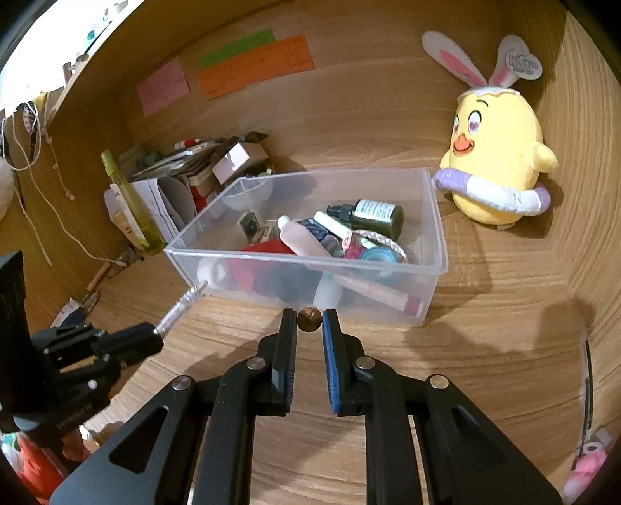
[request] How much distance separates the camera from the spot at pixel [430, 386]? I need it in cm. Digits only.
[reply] 6.2
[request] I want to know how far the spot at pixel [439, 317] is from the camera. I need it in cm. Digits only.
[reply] 18.3
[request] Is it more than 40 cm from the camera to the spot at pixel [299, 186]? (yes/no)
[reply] No.
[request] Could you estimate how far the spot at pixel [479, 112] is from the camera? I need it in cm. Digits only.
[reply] 17.4
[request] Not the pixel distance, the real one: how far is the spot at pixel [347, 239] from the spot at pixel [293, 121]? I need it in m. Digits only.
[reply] 0.240
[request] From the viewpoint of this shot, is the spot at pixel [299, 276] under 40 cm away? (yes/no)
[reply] Yes.
